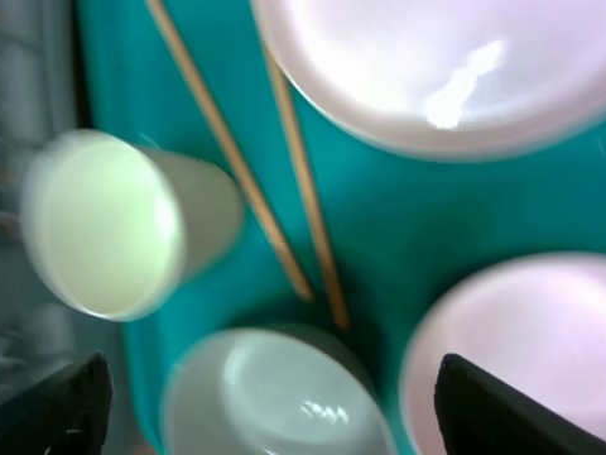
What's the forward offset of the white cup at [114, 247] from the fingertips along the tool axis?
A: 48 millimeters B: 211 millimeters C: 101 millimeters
C: 101 millimeters

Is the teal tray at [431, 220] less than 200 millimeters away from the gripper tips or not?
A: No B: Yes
B: Yes

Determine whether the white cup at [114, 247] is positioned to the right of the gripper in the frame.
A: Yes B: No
B: No

